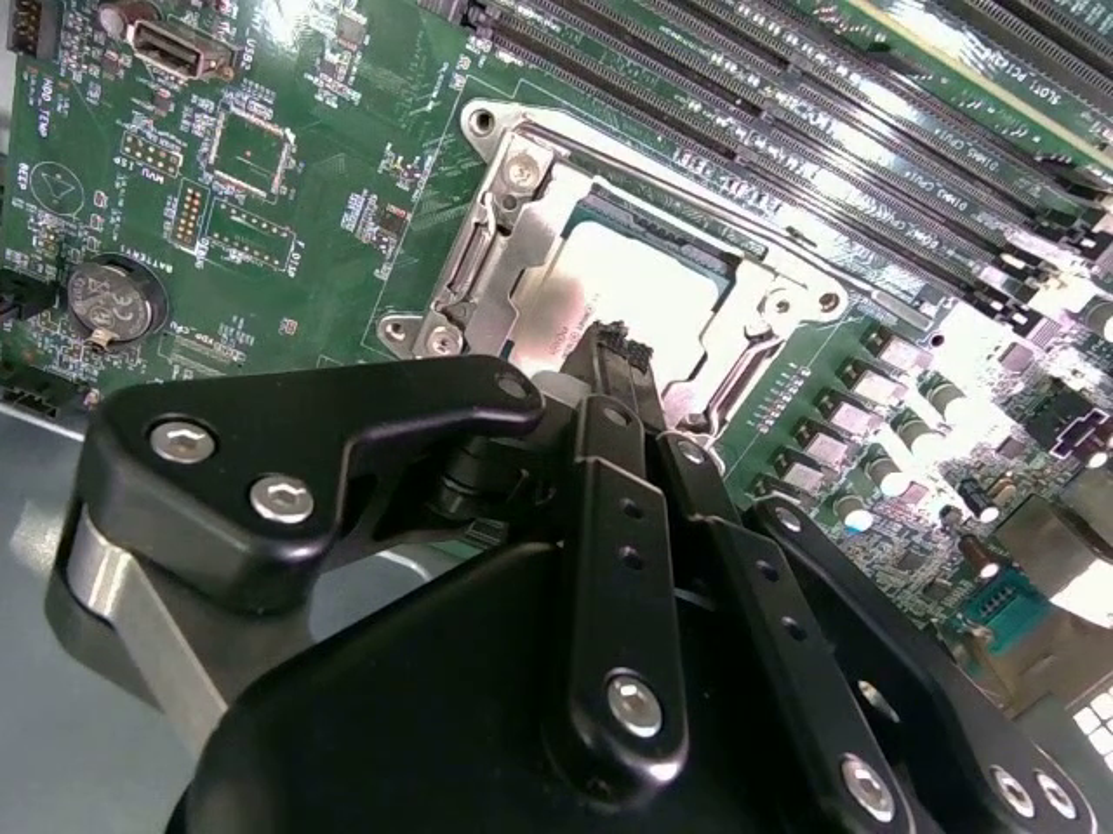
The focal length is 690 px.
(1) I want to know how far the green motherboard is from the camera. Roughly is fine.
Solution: Estimated at 0.16 m.
